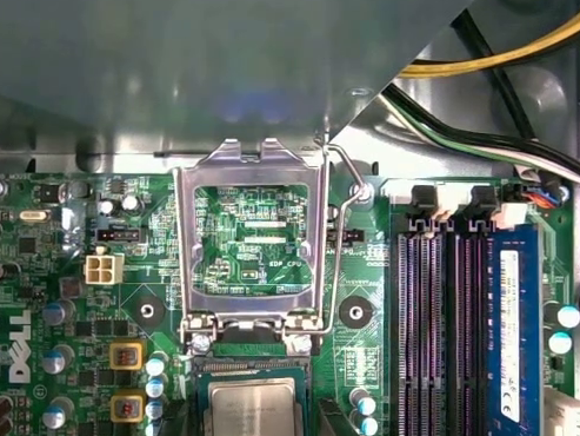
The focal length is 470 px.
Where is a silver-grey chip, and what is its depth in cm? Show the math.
Pixel: (253, 422)
Edge pixels: (205, 429), (300, 424)
Size in the image = sqrt((300 - 205)^2 + (429 - 424)^2) = 95 px
Real size: about 3.3 cm
Depth = focal length * real size / size in the image = 470 * 3.3 / 95 = 16.3 cm
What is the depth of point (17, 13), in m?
0.069
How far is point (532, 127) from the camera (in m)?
0.180
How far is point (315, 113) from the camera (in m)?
0.121
